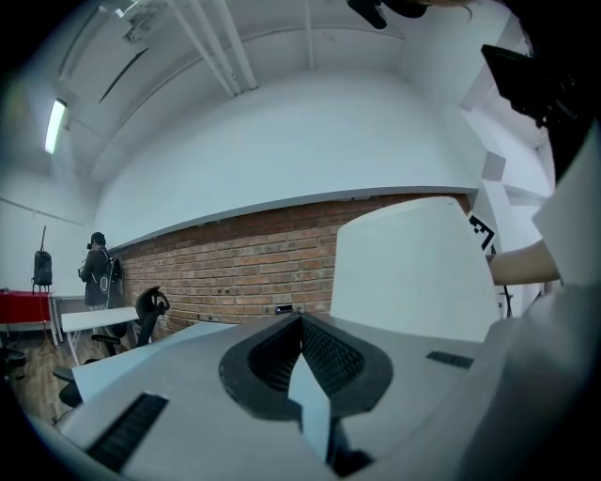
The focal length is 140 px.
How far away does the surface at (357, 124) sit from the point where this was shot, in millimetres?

758 millimetres.

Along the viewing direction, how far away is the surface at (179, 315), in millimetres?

834 millimetres.

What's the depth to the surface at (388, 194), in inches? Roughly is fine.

31 inches.

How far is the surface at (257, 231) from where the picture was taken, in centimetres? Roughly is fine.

86 centimetres.

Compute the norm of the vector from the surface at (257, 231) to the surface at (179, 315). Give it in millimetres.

926 millimetres.

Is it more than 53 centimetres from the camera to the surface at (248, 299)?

Yes.

